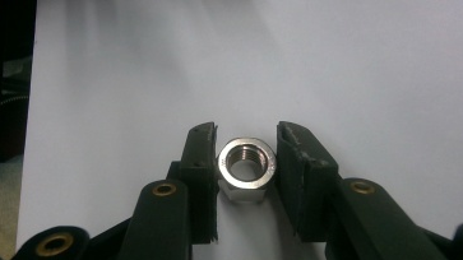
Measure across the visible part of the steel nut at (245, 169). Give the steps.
Actual size ≈ 1.7 cm
Edge pixels: (220, 169), (274, 169)
Size in the image = 274 - 220 = 54 px
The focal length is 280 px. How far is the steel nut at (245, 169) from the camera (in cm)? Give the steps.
Distance = focal length × actual size / size in the image = 280 × 1.7 / 54 = 8.8 cm
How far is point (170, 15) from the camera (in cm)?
17.1
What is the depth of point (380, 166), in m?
0.105
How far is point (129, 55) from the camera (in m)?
0.161
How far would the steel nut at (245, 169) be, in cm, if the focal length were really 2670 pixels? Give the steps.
Distance = focal length × actual size / size in the image = 2670 × 1.7 / 54 = 84.1 cm
